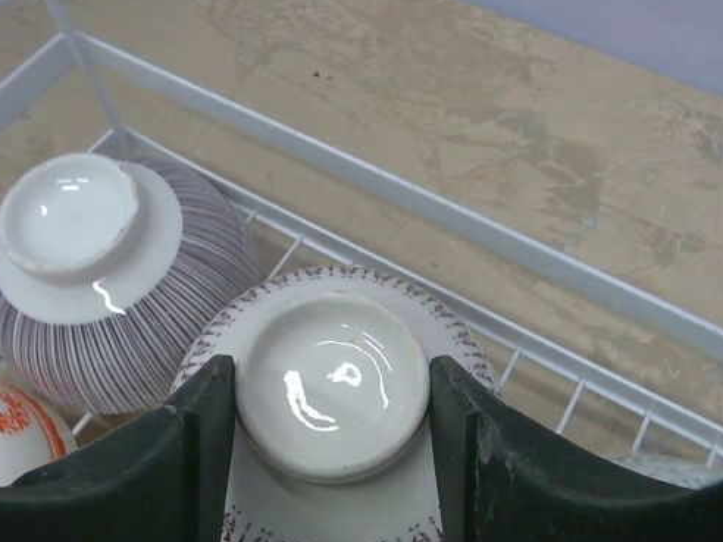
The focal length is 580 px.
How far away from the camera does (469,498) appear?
0.105m

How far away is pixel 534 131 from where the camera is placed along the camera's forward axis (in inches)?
13.53

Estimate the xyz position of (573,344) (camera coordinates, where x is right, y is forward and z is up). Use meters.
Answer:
(0.103, 0.281, -0.036)

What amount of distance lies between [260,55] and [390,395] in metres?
0.299

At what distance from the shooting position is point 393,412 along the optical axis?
5.34 inches

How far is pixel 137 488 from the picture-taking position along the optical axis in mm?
73

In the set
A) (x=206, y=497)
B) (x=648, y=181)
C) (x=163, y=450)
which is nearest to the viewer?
(x=163, y=450)

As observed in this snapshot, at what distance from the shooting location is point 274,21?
0.389 metres

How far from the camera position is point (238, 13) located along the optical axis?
0.393 metres

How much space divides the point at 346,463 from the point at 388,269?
165 millimetres

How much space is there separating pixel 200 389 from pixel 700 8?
35.2 centimetres

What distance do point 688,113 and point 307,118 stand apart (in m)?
0.224

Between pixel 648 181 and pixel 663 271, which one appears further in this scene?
pixel 648 181

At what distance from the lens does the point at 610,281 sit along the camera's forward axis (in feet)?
0.572

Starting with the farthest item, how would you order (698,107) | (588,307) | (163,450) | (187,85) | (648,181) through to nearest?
1. (698,107)
2. (648,181)
3. (588,307)
4. (187,85)
5. (163,450)

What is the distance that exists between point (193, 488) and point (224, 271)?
4.94 inches

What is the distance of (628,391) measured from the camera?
21.6 centimetres

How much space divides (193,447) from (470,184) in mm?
256

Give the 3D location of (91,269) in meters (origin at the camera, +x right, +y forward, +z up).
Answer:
(-0.089, 0.187, 0.000)

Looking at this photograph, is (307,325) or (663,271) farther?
(663,271)

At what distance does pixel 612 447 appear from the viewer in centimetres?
25.7

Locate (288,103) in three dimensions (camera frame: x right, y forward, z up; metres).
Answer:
(-0.044, 0.354, 0.101)

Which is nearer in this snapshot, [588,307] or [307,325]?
[307,325]
